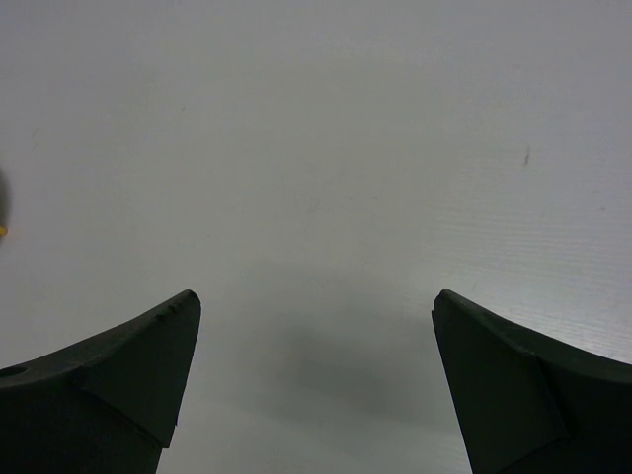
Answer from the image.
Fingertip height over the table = 13.4 cm.
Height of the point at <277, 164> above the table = 0.0 cm.
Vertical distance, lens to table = 27.8 cm.
